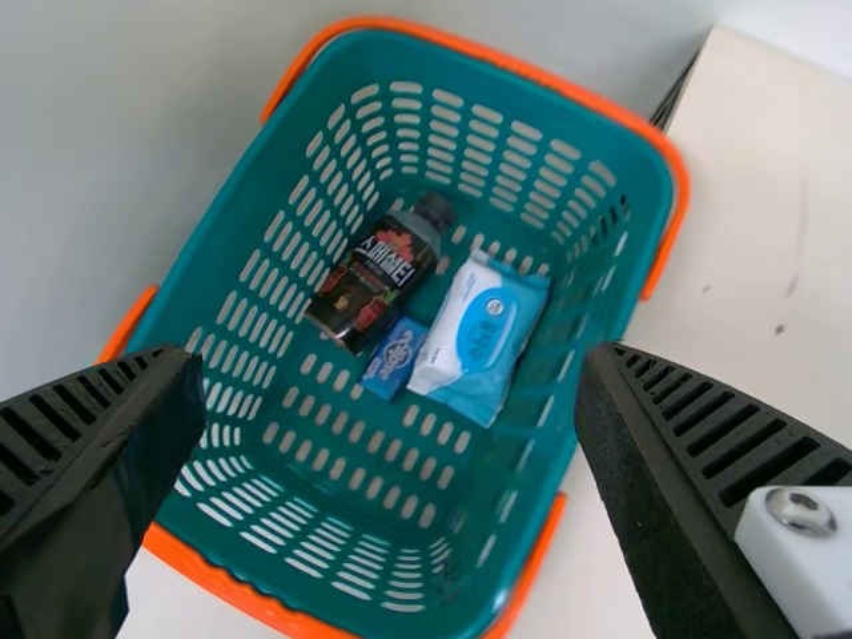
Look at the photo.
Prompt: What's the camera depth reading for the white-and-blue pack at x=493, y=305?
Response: 464 mm

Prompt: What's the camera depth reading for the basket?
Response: 458 mm

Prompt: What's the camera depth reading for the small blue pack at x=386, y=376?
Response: 473 mm

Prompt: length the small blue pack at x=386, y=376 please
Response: 75 mm

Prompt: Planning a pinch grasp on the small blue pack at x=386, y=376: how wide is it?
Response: 36 mm

